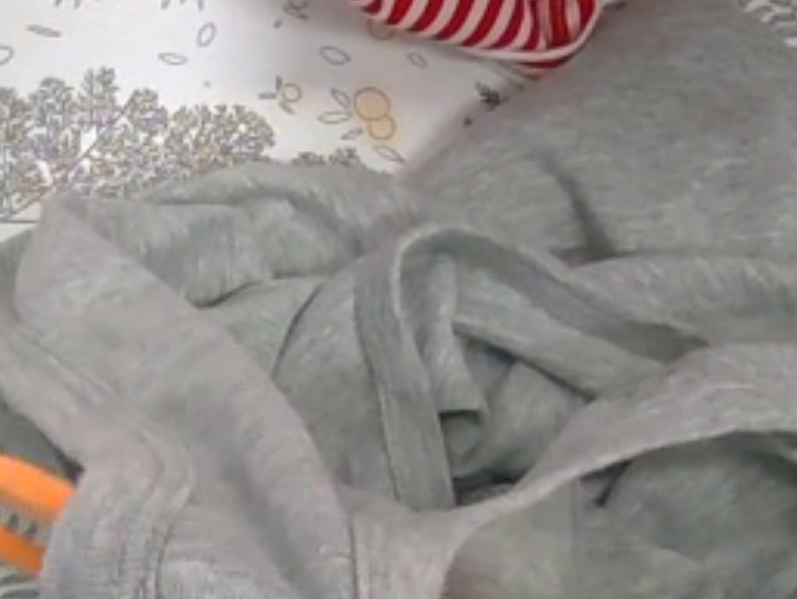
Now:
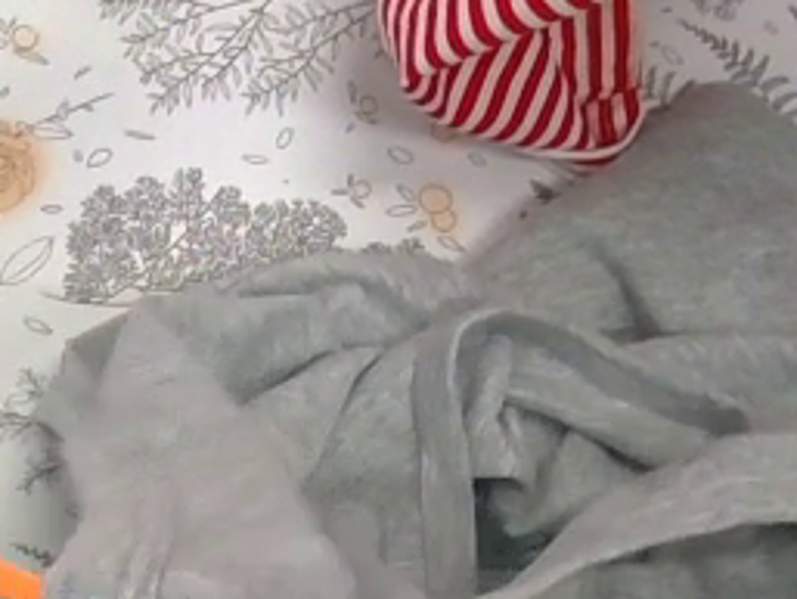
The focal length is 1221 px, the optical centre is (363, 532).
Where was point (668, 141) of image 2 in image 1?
[625, 40]
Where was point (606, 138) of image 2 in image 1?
[558, 37]
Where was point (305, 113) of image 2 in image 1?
[228, 6]
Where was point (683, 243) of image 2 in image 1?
[640, 154]
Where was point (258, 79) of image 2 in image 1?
out of view
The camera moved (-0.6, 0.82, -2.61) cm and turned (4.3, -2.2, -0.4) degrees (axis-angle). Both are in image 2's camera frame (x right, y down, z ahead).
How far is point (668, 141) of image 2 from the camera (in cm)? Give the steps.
In image 1: (625, 40)
Lens distortion: small
Corrected for the turn = (625, 40) rotated by (-4.3, 2.2, 0.4) degrees = (670, 142)
Disparity in x = 670 - 668 = 2 px, too small to triangulate
Depth by eye ≈ 39.6 cm
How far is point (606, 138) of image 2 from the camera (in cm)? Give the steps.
In image 1: (558, 37)
Lens distortion: small
Corrected for the turn = (558, 37) rotated by (-4.3, 2.2, 0.4) degrees = (604, 139)
Disparity in x = 604 - 606 = -2 px, too small to triangulate
Depth by eye ≈ 39.4 cm
